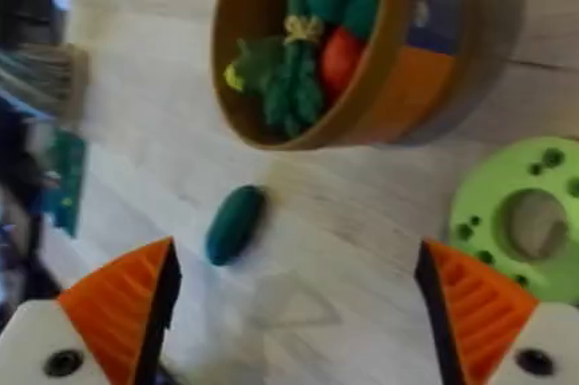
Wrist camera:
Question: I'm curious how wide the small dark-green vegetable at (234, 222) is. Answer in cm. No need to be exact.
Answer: Around 4 centimetres across.

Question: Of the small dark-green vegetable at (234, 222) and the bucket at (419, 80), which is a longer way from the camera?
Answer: Farther: the small dark-green vegetable

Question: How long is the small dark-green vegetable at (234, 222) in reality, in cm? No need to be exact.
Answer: Looks like 8 centimetres.

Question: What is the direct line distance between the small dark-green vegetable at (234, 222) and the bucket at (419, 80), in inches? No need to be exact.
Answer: My estimate is 9 inches.

